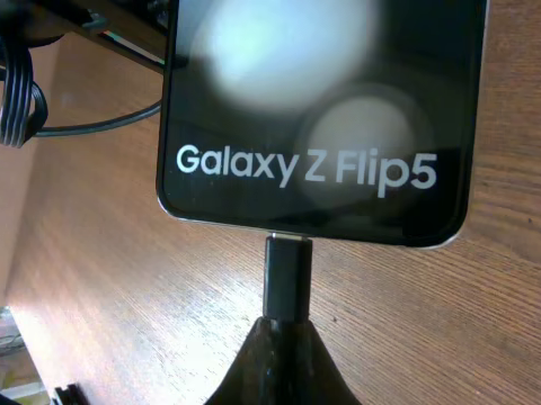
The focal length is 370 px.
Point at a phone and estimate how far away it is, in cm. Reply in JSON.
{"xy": [320, 105], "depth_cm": 7.9}
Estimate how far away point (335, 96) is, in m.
0.078
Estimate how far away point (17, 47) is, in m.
0.124
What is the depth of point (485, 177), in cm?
17.0
